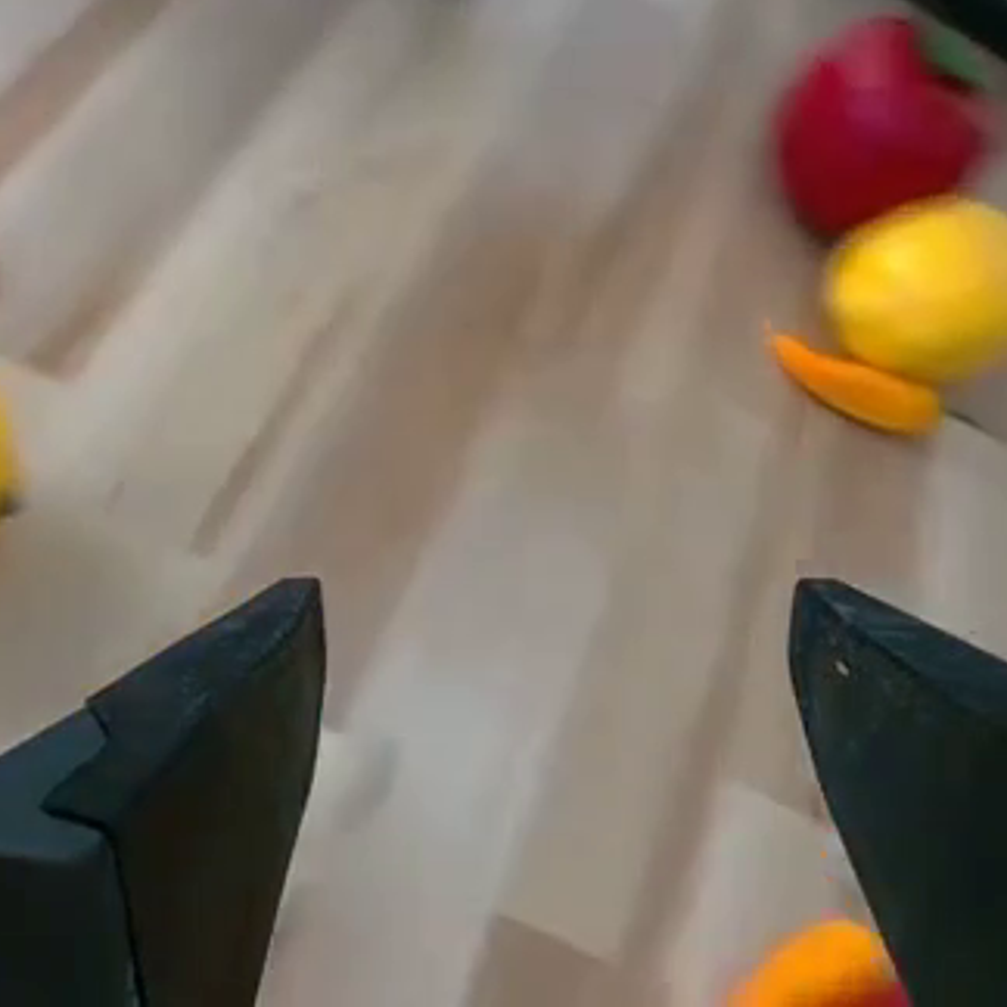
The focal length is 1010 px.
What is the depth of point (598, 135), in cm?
32.2
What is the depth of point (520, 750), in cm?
22.7
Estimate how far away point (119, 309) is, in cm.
24.3
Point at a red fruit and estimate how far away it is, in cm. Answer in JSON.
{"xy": [884, 138], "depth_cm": 29.4}
